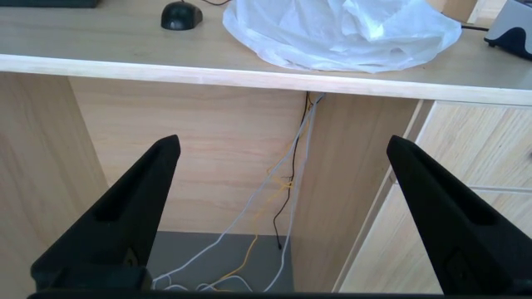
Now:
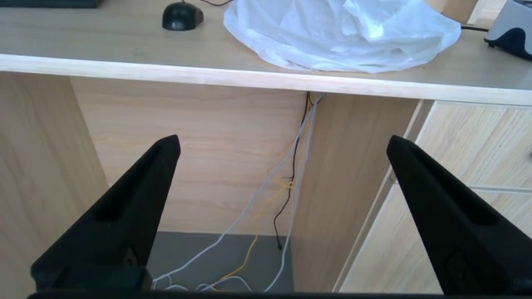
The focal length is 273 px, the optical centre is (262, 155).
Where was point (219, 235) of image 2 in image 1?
[219, 235]
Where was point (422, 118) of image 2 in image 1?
[422, 118]
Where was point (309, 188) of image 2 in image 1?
[309, 188]
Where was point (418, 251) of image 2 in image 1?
[418, 251]
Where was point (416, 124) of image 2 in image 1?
[416, 124]
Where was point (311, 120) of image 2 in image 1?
[310, 119]
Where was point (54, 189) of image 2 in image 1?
[53, 189]
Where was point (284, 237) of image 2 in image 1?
[284, 237]
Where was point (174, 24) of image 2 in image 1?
[173, 24]
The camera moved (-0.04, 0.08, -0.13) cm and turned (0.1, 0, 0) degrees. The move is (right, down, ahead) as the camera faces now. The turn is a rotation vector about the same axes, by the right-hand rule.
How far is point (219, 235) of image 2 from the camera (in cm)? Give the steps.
Same point in image 1: (219, 235)
Lens distortion: small
Without the rotation = (219, 235) rotated by (-0.1, 0, 0) degrees = (219, 236)
Parallax in y = 236 - 235 = 1 px, too small to triangulate
Depth ≈ 119.2 cm
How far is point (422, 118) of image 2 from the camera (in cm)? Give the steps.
Same point in image 1: (422, 118)
Lens distortion: small
Without the rotation = (422, 118) rotated by (-0.1, 0, 0) degrees = (422, 118)
Parallax in x = 422 - 422 = 0 px, too small to triangulate
Depth ≈ 33.5 cm
